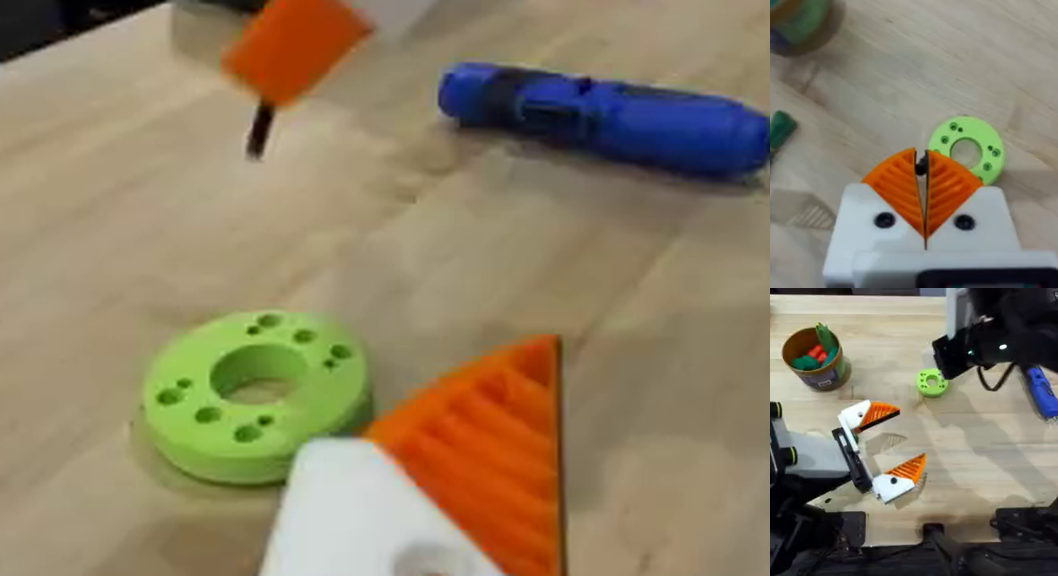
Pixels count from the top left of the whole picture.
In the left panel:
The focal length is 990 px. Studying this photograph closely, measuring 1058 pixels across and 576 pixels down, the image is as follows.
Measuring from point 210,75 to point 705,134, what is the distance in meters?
0.335

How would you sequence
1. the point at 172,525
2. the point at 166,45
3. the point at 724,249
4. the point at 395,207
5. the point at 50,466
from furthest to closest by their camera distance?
the point at 166,45
the point at 395,207
the point at 724,249
the point at 50,466
the point at 172,525

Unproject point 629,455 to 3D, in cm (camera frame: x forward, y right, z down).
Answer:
(39.4, 10.0, 6.9)

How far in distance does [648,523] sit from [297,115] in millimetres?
380

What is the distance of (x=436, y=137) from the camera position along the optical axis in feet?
2.053

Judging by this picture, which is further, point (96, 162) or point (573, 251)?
point (96, 162)

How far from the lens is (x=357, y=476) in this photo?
139mm

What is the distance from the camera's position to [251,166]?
598 millimetres

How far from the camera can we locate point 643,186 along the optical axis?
576 mm

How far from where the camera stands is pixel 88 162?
60.2 cm

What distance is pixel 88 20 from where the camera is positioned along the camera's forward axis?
2.845m

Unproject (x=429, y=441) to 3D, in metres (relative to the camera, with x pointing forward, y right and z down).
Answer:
(0.153, 0.007, 0.024)

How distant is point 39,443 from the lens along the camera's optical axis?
0.414 metres

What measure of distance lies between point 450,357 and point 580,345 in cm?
6.1

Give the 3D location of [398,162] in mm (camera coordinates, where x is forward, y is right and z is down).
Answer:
(600, 10, -75)

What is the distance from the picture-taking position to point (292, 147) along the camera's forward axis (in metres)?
0.616

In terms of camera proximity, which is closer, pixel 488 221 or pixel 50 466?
pixel 50 466

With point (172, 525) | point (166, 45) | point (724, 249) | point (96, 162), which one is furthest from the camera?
point (166, 45)

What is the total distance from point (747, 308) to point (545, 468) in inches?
14.20

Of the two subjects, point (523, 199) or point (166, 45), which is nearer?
point (523, 199)

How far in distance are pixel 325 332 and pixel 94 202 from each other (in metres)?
0.193

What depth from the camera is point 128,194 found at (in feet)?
1.880

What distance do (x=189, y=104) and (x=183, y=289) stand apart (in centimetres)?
20.5
